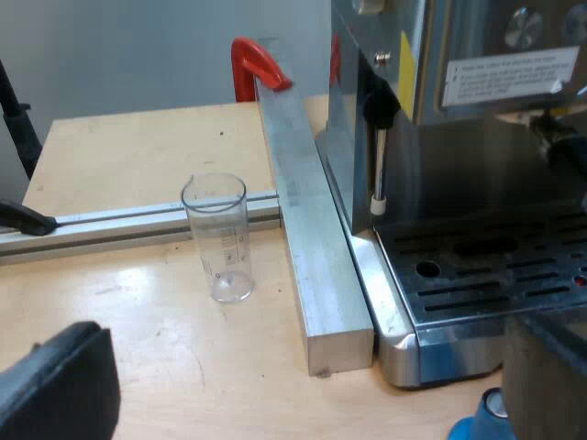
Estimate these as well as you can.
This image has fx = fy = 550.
Operator: Estimate the distance from the camera to pixel <145, 403>.
Robot: ~43.3 cm
Operator: I want to know how far the blue tamper at <479, 423> is from the camera.
Robot: ~35.3 cm
Operator: From the camera, how far is pixel <553, 181>?
Robot: ~48.6 cm
Operator: Tell me the depth offset from the espresso machine at <459, 110> to the aluminium bar at <308, 238>.
Robot: ~19.6 cm
Operator: Can you tell how far the red clamp at <257, 66> is from the camera?
Robot: ~69.0 cm
Operator: From the camera's point of view, is pixel <340, 314> or pixel <150, 131> farther away?
Robot: pixel <150, 131>
